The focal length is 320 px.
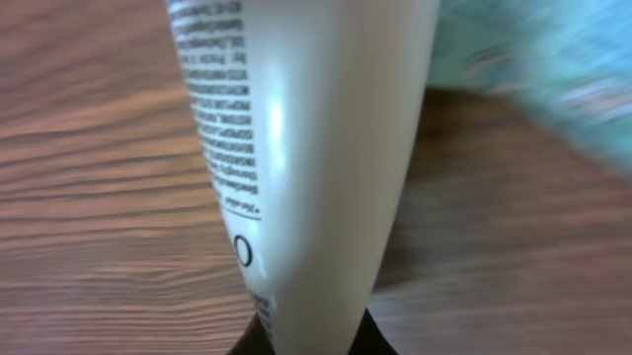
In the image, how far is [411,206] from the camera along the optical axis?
4.34 inches

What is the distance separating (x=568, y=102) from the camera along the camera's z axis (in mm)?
91

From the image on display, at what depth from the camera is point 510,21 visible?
3.35 inches

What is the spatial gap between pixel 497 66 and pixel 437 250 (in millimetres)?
64

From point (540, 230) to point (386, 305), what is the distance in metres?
0.062

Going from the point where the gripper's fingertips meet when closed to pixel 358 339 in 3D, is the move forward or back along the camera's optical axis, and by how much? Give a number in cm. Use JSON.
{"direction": "back", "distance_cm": 3.5}

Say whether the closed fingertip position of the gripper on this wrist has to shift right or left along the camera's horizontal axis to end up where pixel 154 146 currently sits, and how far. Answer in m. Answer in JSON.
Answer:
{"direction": "left", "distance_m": 0.057}

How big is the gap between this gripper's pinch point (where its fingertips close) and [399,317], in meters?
0.055

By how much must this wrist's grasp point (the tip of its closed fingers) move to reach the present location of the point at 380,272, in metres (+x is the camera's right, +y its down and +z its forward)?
(0.026, 0.002, 0.028)

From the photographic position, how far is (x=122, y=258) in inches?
5.46

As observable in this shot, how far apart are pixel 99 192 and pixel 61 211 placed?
0.075 ft

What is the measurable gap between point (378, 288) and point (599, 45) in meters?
0.102

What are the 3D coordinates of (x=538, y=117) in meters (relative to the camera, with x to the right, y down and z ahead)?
(0.066, -0.017, 0.093)

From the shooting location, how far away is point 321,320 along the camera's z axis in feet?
0.203

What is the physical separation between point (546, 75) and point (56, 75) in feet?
0.509

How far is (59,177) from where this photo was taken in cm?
12.6

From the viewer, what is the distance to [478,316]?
4.90 inches

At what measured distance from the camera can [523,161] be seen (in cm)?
9.9

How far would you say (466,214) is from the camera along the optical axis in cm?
10.9

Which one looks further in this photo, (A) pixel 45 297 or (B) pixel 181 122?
(A) pixel 45 297

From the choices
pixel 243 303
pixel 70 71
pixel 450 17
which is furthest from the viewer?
pixel 243 303

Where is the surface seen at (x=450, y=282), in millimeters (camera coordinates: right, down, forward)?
(52, 40, 120)

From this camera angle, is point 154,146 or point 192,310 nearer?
point 154,146

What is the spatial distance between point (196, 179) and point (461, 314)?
11.5 centimetres

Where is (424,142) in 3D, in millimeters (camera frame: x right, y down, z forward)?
(35, -11, 101)

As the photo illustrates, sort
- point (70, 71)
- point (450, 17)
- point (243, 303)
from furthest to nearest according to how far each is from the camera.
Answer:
point (243, 303)
point (70, 71)
point (450, 17)
